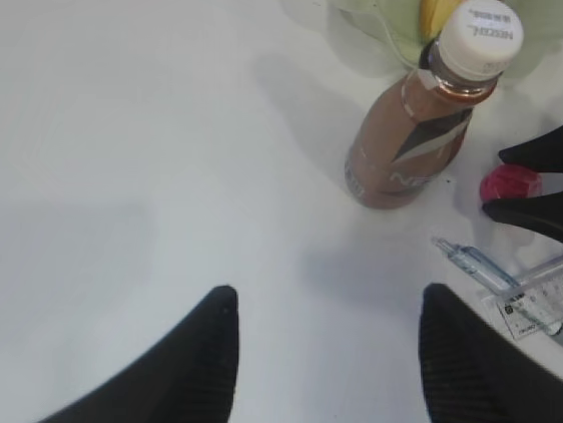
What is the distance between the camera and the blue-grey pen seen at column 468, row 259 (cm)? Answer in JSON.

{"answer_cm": 34}

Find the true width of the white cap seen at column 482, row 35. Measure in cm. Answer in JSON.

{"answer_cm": 3}

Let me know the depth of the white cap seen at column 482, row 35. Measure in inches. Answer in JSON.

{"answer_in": 8}

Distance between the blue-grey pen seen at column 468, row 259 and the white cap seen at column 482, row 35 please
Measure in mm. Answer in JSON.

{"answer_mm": 176}

